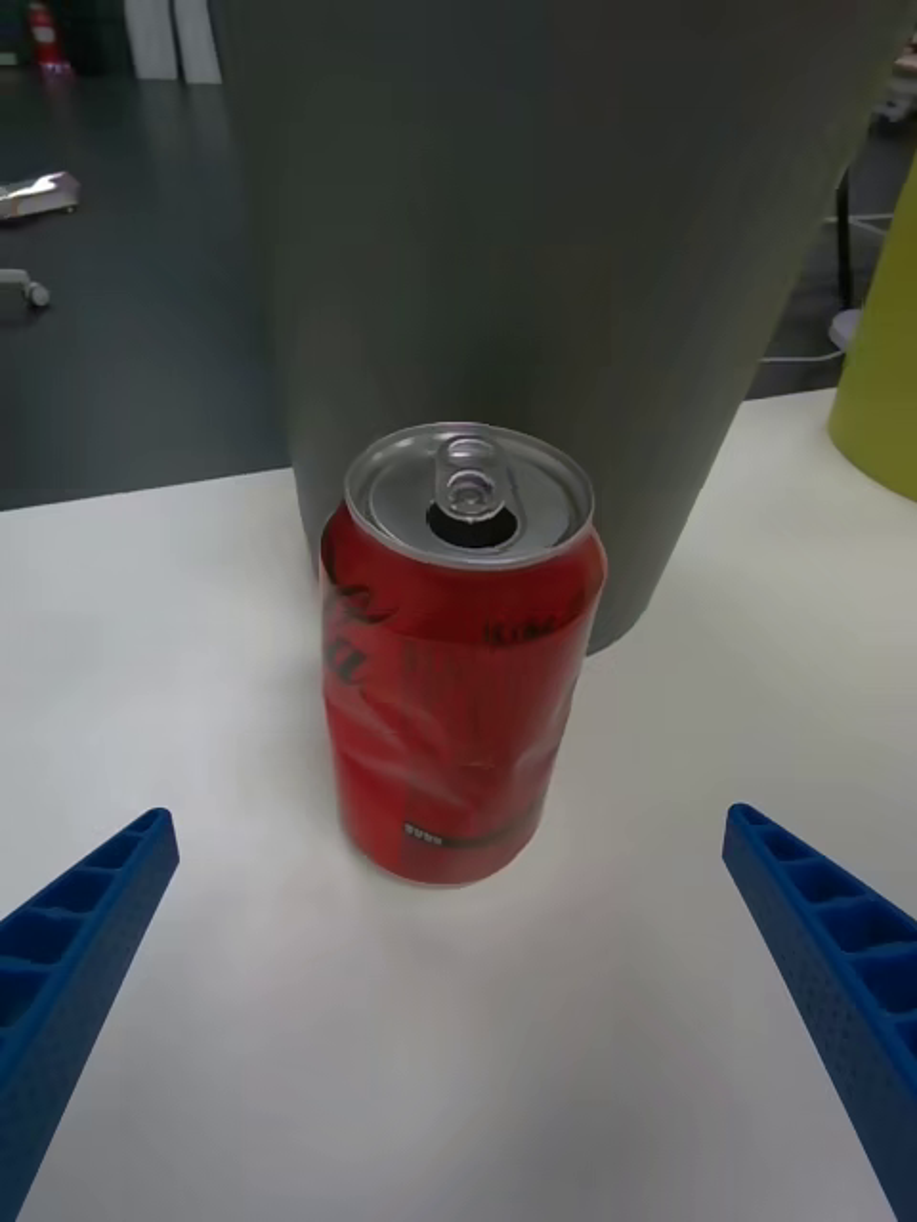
The true width of the red can located at (461,659) is 6.1 cm.
In camera coordinates, the gray bin located at (537,231) has a depth of 17.4 cm.
